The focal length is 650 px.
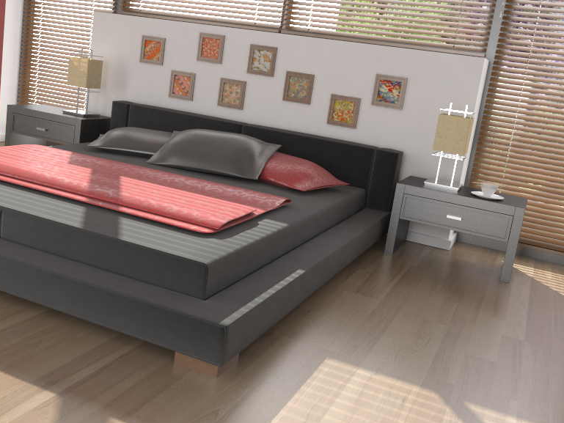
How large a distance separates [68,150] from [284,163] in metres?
1.33

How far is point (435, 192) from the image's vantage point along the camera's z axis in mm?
3710

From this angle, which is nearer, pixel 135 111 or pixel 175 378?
pixel 175 378

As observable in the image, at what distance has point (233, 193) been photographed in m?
3.21

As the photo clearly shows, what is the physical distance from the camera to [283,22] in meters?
4.63

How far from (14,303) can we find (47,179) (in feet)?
2.26

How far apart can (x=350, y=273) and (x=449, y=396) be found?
121 cm

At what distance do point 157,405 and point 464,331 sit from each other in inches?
58.1

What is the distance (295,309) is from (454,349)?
65 cm

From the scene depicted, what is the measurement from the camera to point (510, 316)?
3.10m

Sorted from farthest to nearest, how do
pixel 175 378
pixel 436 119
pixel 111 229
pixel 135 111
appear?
pixel 135 111, pixel 436 119, pixel 111 229, pixel 175 378

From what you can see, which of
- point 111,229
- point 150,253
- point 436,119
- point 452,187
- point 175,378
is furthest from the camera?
point 436,119

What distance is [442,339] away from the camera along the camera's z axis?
269cm

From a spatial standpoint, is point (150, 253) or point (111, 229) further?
point (111, 229)

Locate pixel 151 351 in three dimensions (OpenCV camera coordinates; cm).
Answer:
(-44, 47, 219)

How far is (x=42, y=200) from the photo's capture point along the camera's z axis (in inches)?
105

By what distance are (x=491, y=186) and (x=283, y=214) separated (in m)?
1.32

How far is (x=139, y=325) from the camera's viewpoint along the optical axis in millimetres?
2134

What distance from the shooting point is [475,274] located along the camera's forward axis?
3.71 metres

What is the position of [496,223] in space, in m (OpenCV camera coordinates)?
(1.17, 0.06, 3.62)

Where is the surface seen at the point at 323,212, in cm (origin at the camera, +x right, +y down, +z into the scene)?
(21, 1, 332)

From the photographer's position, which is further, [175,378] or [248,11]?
[248,11]

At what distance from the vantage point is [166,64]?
4729 millimetres
